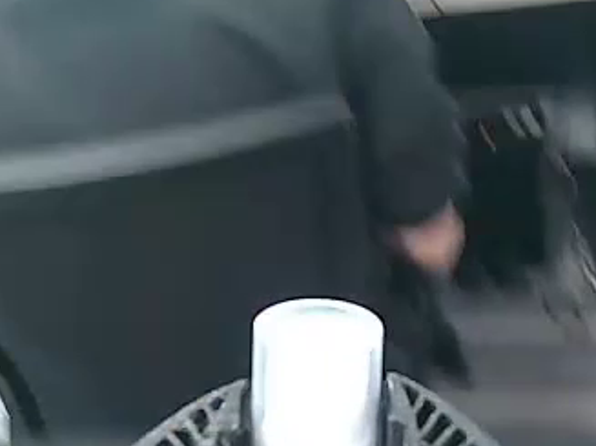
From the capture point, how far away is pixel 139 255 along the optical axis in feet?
2.11

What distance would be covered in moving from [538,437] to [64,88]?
439mm

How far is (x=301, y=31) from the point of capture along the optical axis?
66.6 cm

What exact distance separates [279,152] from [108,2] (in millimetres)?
174

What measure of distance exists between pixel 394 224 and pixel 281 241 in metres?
0.14

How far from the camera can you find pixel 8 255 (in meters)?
0.65

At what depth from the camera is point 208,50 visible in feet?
2.14

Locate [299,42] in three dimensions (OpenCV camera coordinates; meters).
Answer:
(0.002, -0.144, 0.666)

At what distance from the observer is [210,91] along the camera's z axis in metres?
0.66

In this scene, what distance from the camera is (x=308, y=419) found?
12.6 cm

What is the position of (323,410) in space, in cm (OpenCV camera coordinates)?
(0.4, 2.9, 12.6)

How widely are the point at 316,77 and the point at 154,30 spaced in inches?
5.16

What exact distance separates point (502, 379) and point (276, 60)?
1.05 metres

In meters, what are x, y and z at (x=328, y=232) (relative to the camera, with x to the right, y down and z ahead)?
(0.026, 0.008, 0.687)

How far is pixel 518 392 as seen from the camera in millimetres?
1494

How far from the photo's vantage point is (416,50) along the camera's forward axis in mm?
712

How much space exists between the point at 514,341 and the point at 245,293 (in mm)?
1051

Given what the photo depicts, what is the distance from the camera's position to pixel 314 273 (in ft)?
2.29
